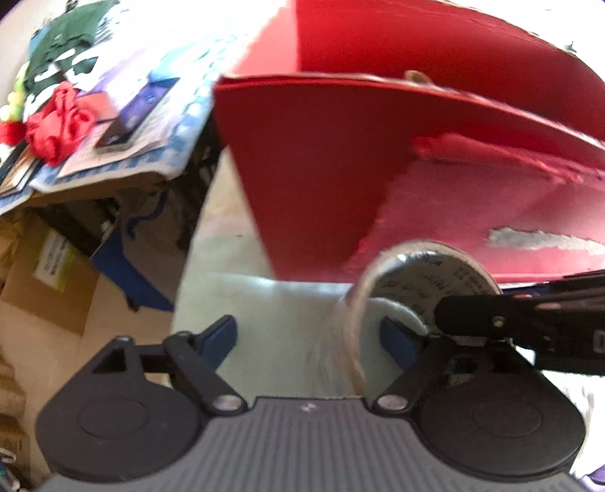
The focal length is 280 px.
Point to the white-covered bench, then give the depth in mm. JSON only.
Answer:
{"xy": [280, 326], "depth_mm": 161}

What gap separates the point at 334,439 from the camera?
0.05 meters

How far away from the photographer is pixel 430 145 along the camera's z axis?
0.07 meters

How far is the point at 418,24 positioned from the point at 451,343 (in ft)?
0.78

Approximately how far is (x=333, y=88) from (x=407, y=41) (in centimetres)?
20.1

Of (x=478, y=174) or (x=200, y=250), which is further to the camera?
(x=200, y=250)

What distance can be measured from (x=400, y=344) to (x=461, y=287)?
1.50 inches

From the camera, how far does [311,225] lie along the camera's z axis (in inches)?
4.62

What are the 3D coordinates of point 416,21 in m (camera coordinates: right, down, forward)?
(0.089, -0.192, 0.162)

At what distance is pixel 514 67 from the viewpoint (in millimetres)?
172

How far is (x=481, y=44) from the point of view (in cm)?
16.4

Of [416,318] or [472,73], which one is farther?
[472,73]

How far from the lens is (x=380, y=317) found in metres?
0.15

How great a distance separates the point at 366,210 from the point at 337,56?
0.19m

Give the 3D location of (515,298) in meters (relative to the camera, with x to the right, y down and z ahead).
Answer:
(0.073, 0.016, 0.080)

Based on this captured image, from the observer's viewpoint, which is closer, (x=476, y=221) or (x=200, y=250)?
(x=476, y=221)

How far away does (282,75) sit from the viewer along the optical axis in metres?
0.06

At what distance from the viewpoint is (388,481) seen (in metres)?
0.04
